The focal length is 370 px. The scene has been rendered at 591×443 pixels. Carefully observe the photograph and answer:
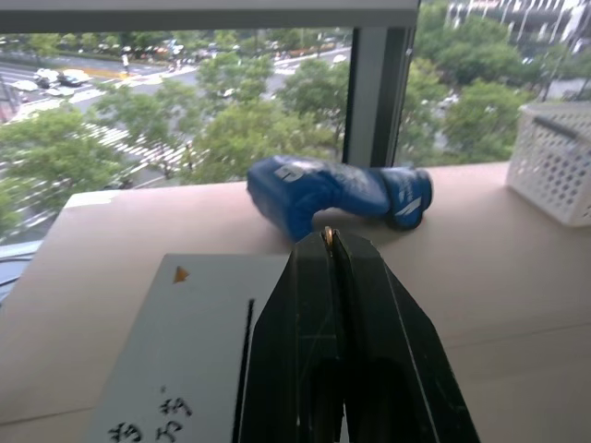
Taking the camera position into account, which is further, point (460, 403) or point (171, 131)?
point (171, 131)

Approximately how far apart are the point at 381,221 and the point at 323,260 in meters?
0.383

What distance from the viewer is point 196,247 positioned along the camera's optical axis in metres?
0.407

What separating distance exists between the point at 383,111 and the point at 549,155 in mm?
257

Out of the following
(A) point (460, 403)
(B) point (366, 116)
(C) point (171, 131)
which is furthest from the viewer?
(C) point (171, 131)

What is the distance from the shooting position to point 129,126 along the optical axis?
0.873 meters

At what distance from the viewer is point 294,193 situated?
13.95 inches

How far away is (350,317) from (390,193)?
0.367 metres

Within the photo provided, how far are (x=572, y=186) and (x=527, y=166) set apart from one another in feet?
0.233

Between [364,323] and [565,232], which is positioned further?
[565,232]

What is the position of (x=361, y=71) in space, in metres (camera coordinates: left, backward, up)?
(-0.111, -0.601, 0.251)

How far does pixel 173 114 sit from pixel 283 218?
0.626 metres

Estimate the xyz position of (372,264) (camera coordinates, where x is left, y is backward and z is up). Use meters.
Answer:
(-0.016, -0.076, -0.009)

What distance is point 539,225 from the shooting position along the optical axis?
45.6 centimetres

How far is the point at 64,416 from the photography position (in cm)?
23.8

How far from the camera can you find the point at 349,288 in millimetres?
70

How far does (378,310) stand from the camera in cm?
6.4

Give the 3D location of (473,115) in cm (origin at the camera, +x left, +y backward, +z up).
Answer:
(-45.1, -91.2, 27.0)

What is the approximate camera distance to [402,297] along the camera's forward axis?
2.71 inches

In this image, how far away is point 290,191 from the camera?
35.6 cm

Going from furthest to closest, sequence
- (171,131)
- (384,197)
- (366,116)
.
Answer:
(171,131) → (366,116) → (384,197)

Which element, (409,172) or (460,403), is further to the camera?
(409,172)
